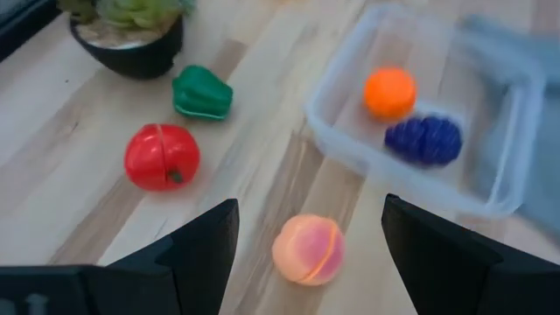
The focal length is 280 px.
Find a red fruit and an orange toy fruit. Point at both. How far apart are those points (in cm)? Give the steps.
Red fruit: pixel (162, 154), depth ≈ 21.6 cm
Orange toy fruit: pixel (308, 248), depth ≈ 20.2 cm
Gap in the image plane ≈ 12.9 cm
Depth gap = 21.6 - 20.2 = 1.4 cm
Total distance = √(gap in the image plane² + depth gap²) = √(12.9² + 1.4²) = 13.0 cm
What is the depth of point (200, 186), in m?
0.258
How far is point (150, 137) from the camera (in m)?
0.221
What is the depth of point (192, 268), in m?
0.067
